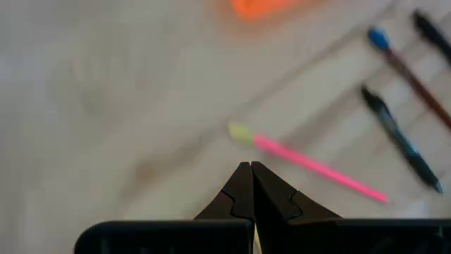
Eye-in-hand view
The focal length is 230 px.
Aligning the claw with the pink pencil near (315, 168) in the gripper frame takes 7.6 cm to the right and 5.8 cm down.
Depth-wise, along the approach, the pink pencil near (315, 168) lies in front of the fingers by 10.2 cm.
